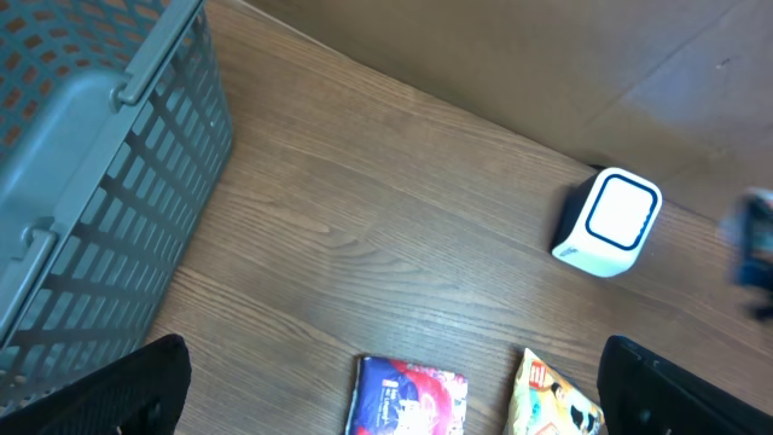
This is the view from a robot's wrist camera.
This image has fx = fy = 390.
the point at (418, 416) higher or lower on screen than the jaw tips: lower
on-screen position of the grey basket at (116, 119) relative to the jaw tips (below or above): above
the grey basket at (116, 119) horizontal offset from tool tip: left 177mm
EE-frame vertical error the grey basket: up 19mm
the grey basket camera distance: 254mm
